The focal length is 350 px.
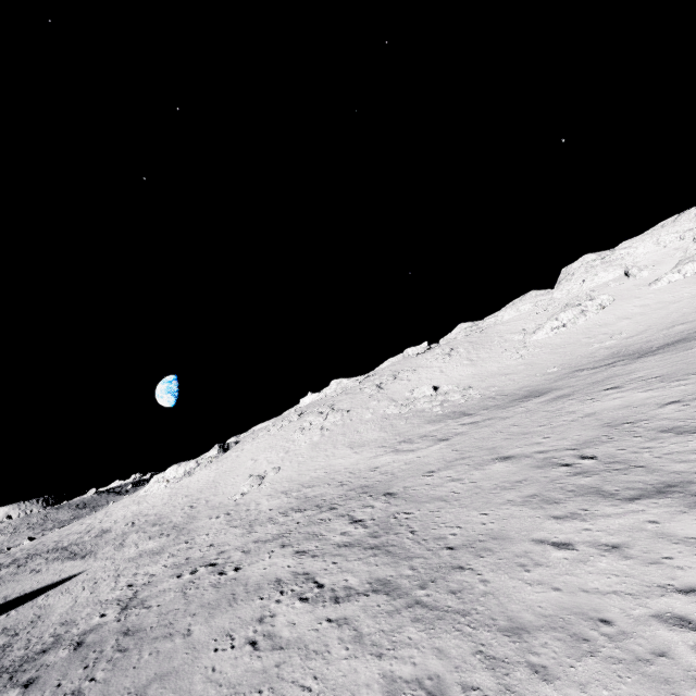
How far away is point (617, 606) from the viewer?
27.0 ft

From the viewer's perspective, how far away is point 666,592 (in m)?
8.15

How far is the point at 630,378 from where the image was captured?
2308 cm

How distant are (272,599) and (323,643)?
3923mm

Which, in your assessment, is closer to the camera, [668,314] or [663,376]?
[663,376]

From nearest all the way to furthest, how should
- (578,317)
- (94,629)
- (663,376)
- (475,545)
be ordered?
(475,545) < (94,629) < (663,376) < (578,317)

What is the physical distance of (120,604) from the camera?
62.4 ft

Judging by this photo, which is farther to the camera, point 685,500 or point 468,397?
point 468,397

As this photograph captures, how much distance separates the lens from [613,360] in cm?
3080

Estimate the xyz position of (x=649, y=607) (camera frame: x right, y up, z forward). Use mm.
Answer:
(6880, -5913, 7934)

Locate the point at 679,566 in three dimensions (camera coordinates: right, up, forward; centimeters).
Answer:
(826, -544, 868)

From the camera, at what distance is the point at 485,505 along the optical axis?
1462 cm

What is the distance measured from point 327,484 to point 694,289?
46119 mm

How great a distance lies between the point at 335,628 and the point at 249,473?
31.2 m

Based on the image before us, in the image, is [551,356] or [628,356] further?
[551,356]

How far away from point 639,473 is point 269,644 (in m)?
14.2

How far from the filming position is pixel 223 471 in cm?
4441

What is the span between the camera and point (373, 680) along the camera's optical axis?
843cm

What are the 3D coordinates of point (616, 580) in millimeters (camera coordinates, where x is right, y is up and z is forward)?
(6891, -5968, 8945)

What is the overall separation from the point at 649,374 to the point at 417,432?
17411 millimetres

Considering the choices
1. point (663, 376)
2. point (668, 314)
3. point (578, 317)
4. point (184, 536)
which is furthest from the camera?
point (578, 317)

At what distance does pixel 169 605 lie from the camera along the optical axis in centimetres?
1623

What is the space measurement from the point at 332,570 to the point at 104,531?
38393 mm
